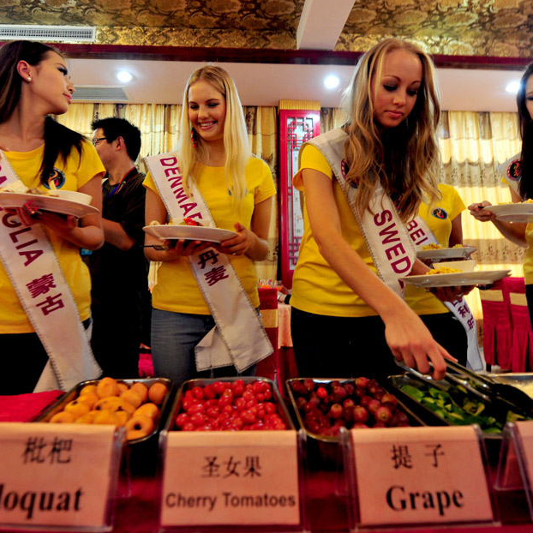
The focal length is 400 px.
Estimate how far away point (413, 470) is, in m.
0.571
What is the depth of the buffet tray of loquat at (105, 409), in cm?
87.2
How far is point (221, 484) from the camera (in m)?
0.561
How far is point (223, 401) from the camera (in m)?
0.892
